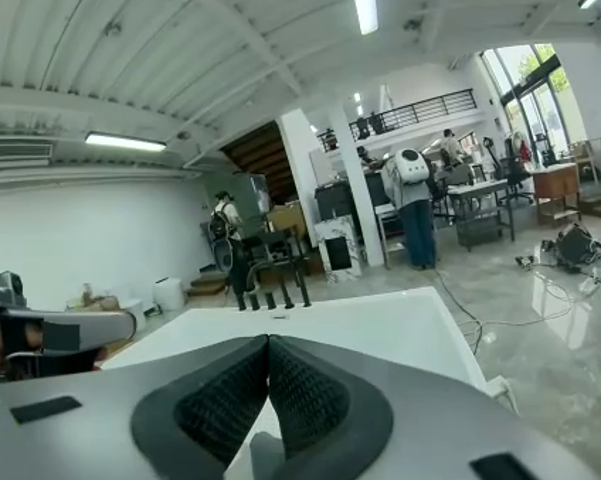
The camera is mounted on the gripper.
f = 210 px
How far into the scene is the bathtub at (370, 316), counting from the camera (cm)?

approx. 91 centimeters

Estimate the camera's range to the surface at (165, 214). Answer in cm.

approx. 390 centimeters

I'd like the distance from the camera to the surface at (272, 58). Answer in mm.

approx. 1914 millimeters

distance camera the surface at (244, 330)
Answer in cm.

approx. 109 centimeters

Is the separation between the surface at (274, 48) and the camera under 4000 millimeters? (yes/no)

yes

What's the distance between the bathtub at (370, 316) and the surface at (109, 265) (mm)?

approx. 3851 millimeters

